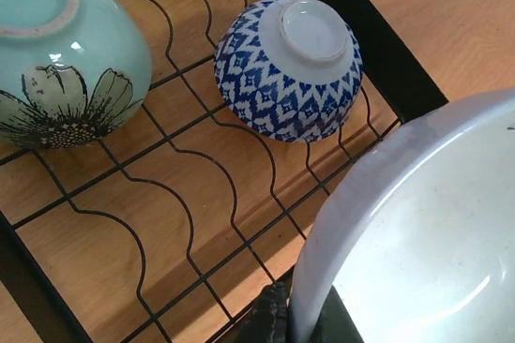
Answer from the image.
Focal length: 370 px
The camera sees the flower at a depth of 8.0 inches.
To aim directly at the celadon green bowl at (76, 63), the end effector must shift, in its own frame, up.
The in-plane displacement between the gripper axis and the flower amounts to 5.4 inches left and 0.5 inches up.
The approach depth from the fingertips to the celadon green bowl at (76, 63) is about 5.1 inches.
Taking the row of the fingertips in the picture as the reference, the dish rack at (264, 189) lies above it.
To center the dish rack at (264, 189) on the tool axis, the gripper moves 1.1 inches left and 2.4 inches down.
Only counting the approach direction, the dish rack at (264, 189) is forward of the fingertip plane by 7.0 inches.
